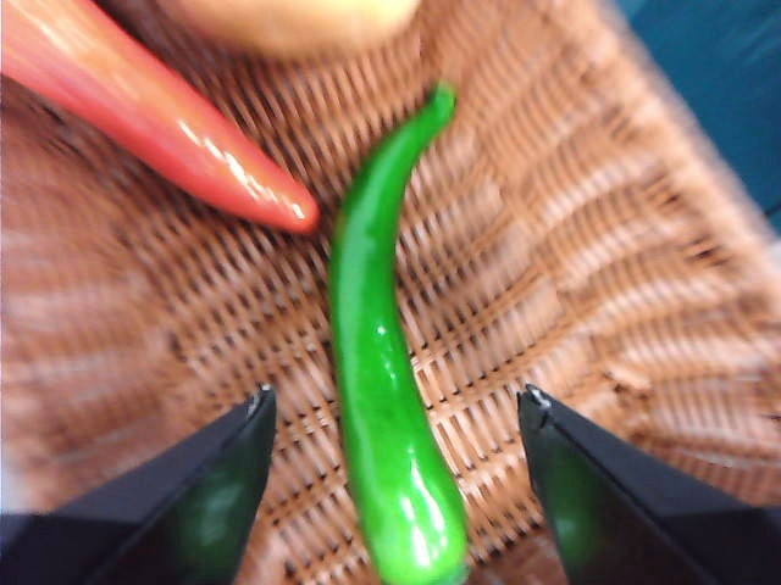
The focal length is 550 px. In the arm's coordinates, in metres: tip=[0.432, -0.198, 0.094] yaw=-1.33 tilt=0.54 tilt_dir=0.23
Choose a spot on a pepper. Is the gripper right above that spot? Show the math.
Pepper: at (385, 416)
Where the gripper would land: (402, 419)
Gap right in the image ≈ -0.005 m
Gap up in the image ≈ 0.001 m
Image right, in the arm's axes = (cos(yaw), sin(yaw)) = (cos(-1.33), sin(-1.33)) = (0.238, -0.971)
Image up, in the arm's axes = (-sin(yaw), cos(yaw)) = (0.971, 0.238)
Move = gap right * image right + gap up * image up = -0.005 * (0.238, -0.971) + 0.001 * (0.971, 0.238) = (0.000, 0.005) m
New position = tip + move = (0.432, -0.198) + (0.000, 0.005) = (0.432, -0.193) m
Length of the move = sqrt(0.000^2 + 0.005^2) = 0.005 m
Lined up (within 0.02 m)? 0.005 < 0.02, so yes
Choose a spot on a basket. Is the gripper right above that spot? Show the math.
Basket: at (586, 306)
Where the gripper would land: (402, 419)
Gap right in the image ≈ 0.065 m
Gap up in the image ≈ 0.038 m
Image right, in the arm's axes = (cos(yaw), sin(yaw)) = (cos(-1.33), sin(-1.33)) = (0.238, -0.971)
Image up, in the arm's axes = (-sin(yaw), cos(yaw)) = (0.971, 0.238)
Move = gap right * image right + gap up * image up = 0.065 * (0.238, -0.971) + 0.038 * (0.971, 0.238) = (0.052, -0.054) m
New position = tip + move = (0.432, -0.198) + (0.052, -0.054) = (0.484, -0.252) m
Length of the move = sqrt(0.052^2 + (-0.054)^2) = 0.075 m
Lined up (within 0.02 m)? 0.075 >= 0.02, so no
